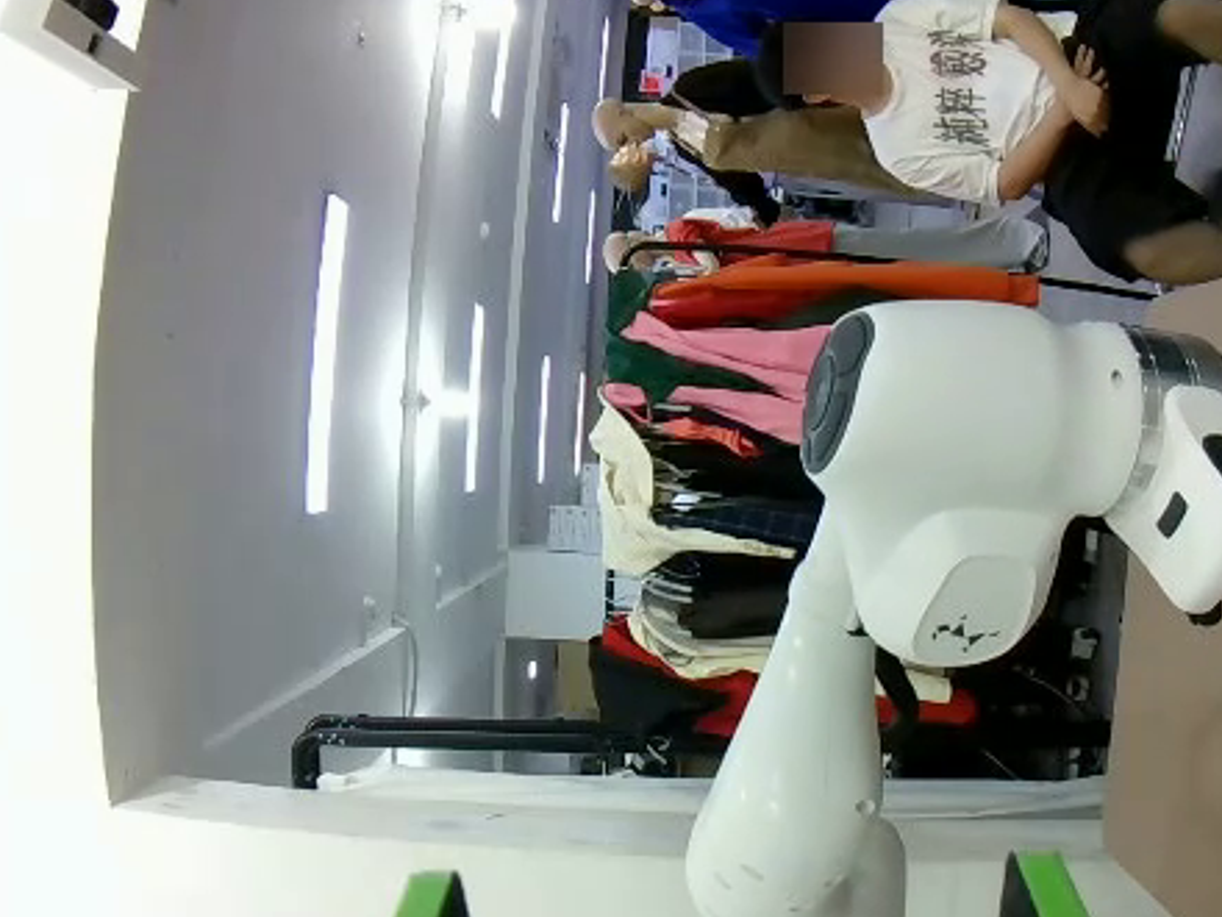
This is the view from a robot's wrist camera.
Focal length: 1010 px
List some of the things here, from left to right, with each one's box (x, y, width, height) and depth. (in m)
1. pink garment: [603, 383, 202, 62], 1.810 m
2. pink garment: [622, 311, 208, 92], 1.784 m
3. orange garment: [653, 256, 386, 69], 1.801 m

